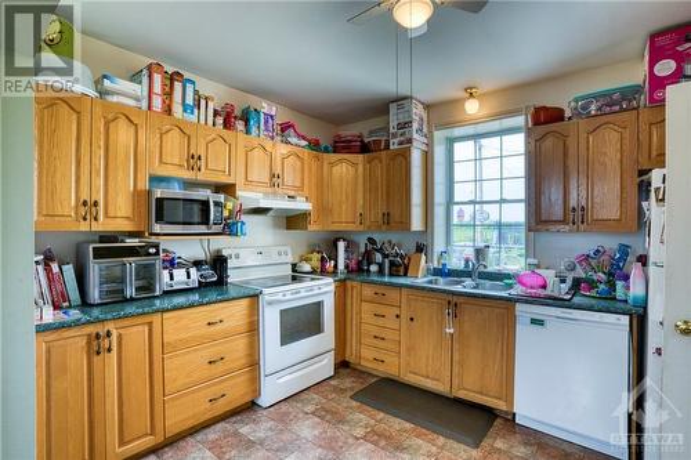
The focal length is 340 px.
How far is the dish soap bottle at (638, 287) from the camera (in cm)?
205.7
